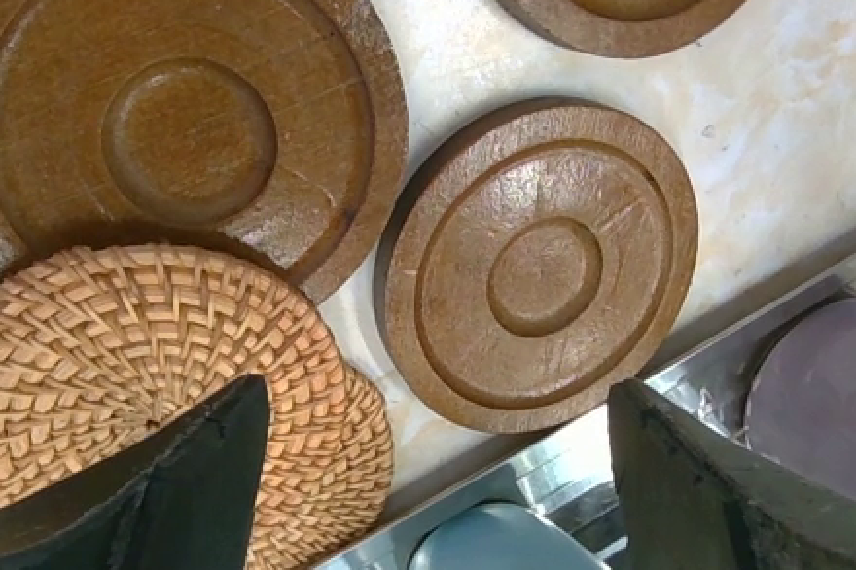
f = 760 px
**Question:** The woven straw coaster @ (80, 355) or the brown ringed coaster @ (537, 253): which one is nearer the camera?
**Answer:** the woven straw coaster

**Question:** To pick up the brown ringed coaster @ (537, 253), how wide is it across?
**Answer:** roughly 4.2 inches

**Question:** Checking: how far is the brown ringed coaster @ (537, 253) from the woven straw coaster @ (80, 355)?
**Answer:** roughly 5.2 inches

